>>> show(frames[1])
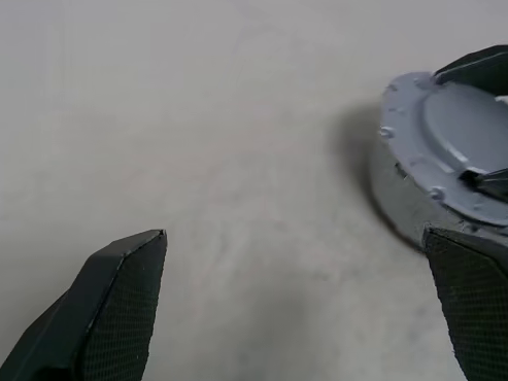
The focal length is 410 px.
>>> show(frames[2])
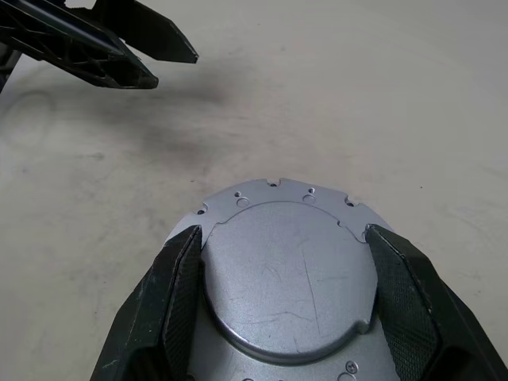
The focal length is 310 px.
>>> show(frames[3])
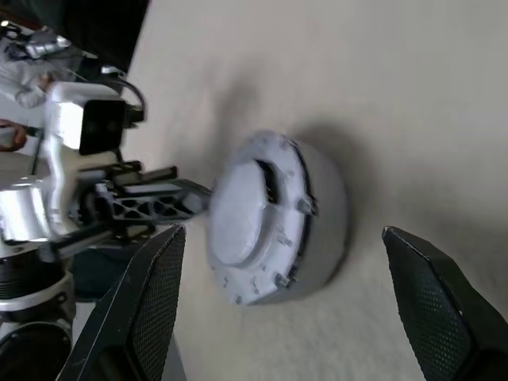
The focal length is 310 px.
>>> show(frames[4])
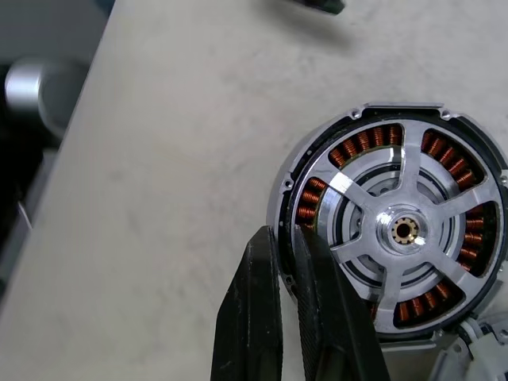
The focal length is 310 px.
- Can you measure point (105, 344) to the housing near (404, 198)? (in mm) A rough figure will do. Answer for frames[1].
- 137 millimetres.
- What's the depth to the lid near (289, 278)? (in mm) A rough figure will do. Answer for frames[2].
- 92 millimetres.
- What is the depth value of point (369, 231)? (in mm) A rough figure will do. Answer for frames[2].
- 101 millimetres.
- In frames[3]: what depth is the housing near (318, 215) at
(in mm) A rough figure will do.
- 127 millimetres.
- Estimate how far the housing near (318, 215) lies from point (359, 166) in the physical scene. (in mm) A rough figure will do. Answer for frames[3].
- 40 millimetres.
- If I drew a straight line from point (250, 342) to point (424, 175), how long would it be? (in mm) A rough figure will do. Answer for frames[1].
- 93 millimetres.
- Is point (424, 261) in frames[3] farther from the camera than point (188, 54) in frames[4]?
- No.
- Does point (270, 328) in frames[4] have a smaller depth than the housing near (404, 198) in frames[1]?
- Yes.
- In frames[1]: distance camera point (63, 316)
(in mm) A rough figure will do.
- 61 millimetres.
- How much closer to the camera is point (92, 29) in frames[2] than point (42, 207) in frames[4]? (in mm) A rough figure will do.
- 49 millimetres.
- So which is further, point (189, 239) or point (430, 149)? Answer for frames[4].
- Point (189, 239).
